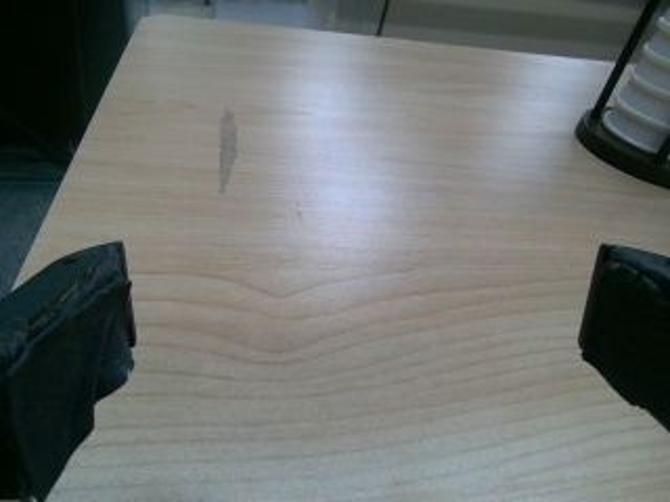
Tell me the distance between the camera and the spot at column 11, row 55. Measure in centimeters.
Roughly 105.6 cm
How far off is the spot at column 520, row 254 from whoever took this picture (centimeters)?
Roughly 21.5 cm
Taking depth into account, what's the distance between the spot at column 392, row 172 and the spot at column 604, row 141 (centimeters)?
Roughly 16.1 cm
